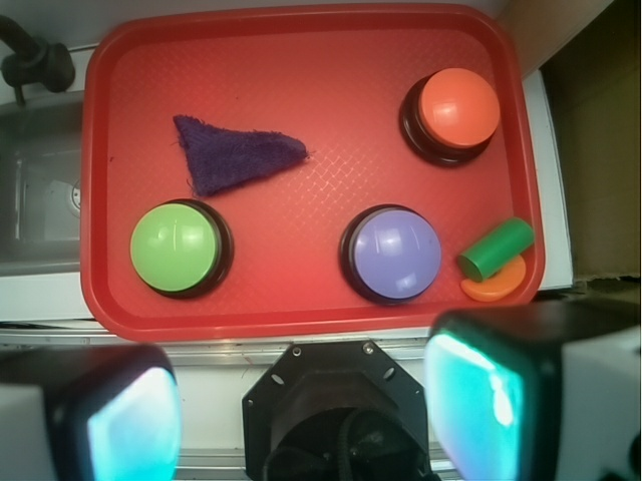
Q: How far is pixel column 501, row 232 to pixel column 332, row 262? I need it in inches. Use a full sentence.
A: The Euclidean distance from pixel column 501, row 232 to pixel column 332, row 262 measures 6.0 in.
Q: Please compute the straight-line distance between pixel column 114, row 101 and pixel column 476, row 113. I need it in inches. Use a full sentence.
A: Between pixel column 114, row 101 and pixel column 476, row 113, the distance is 13.0 in.
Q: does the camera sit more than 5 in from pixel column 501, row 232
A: yes
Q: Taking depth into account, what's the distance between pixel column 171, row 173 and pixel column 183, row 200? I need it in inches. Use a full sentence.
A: A straight line from pixel column 171, row 173 to pixel column 183, row 200 would be 1.4 in long.
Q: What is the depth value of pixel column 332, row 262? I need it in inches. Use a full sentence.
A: Pixel column 332, row 262 appears at a camera distance of 11.7 in.
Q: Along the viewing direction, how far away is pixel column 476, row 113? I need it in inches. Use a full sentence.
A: Pixel column 476, row 113 sits 10.8 in from the camera.
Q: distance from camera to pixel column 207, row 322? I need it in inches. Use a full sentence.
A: In this image, the depth of pixel column 207, row 322 is roughly 11.2 in.
